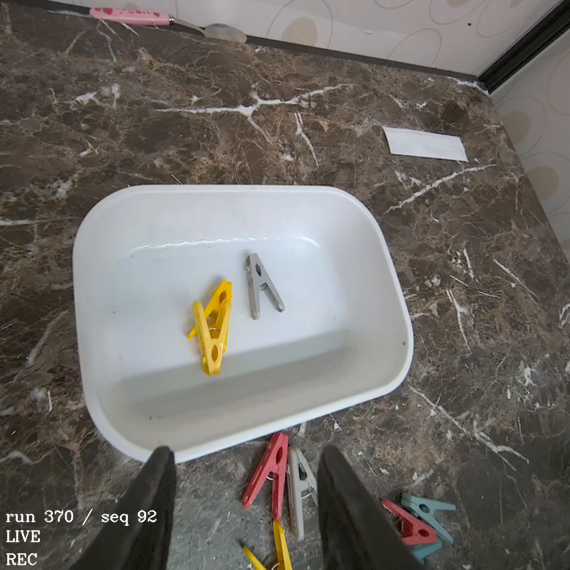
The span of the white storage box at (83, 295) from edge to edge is 16.3 cm.
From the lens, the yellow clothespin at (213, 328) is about 25.6 cm away.
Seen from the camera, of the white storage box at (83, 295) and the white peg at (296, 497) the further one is the white peg.
